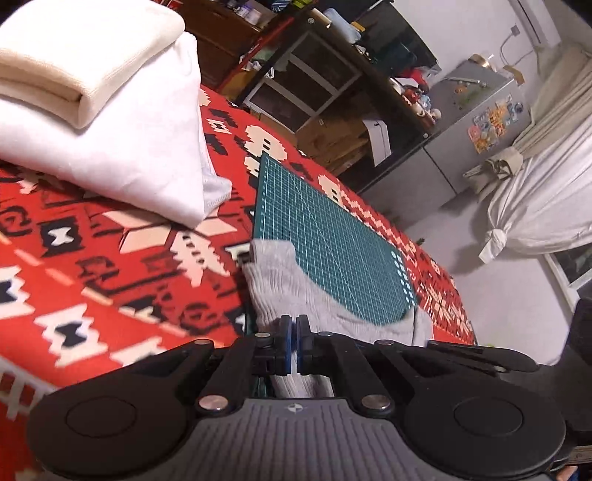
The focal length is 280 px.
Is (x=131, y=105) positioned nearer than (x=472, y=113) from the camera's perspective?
Yes

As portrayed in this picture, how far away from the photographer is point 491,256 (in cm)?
131.2

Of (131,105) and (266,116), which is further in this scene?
(266,116)

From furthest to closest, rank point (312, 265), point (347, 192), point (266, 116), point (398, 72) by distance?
point (266, 116)
point (398, 72)
point (347, 192)
point (312, 265)

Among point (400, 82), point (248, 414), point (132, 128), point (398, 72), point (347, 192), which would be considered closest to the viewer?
point (248, 414)

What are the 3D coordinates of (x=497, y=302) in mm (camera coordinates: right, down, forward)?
(1159, 256, 1262)

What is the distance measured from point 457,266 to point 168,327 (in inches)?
71.42

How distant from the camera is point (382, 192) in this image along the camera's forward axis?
1692 millimetres

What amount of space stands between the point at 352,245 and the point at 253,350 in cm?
27.2

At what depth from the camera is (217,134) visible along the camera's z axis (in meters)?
0.271

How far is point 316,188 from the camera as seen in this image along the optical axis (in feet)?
1.221

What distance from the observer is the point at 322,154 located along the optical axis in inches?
62.65

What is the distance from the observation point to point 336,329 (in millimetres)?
210

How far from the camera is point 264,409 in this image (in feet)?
0.194

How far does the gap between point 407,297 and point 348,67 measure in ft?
5.285

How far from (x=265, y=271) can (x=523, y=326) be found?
1.577m

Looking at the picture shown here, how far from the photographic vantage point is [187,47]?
0.762ft

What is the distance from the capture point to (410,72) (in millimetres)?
1397

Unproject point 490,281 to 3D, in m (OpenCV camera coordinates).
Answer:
(1.156, 0.144, 1.340)

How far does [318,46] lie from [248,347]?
177.6 cm

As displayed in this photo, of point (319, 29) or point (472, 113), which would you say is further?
point (472, 113)

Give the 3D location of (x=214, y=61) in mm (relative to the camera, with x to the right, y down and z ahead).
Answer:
(-438, -1057, 1160)

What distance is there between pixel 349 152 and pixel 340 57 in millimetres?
623
